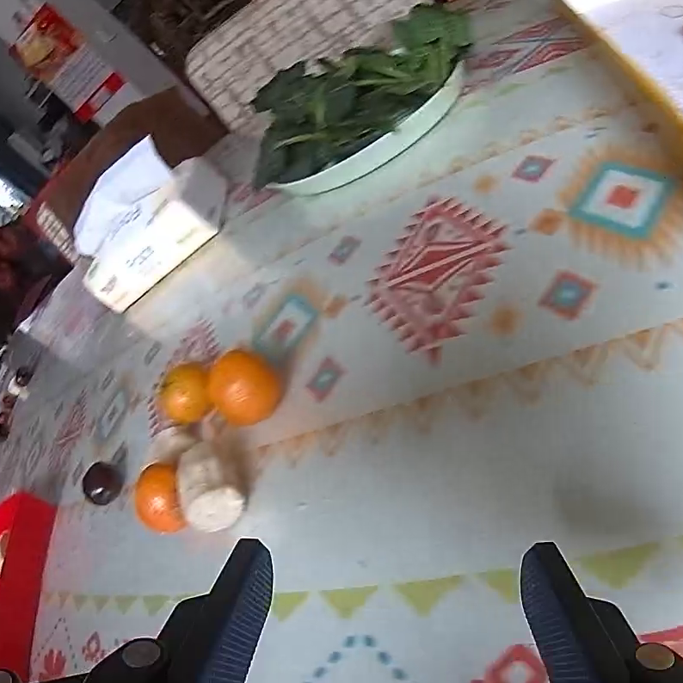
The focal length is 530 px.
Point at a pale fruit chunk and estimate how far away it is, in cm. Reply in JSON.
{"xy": [212, 486], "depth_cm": 21.0}
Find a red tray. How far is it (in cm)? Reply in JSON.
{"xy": [10, 577], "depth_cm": 30.0}
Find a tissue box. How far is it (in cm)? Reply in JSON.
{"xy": [152, 223], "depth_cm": 39.0}
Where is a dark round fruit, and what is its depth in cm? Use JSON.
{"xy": [101, 482], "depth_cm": 29.1}
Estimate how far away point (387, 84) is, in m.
0.28
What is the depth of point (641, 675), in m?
0.07
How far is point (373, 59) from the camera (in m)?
0.28
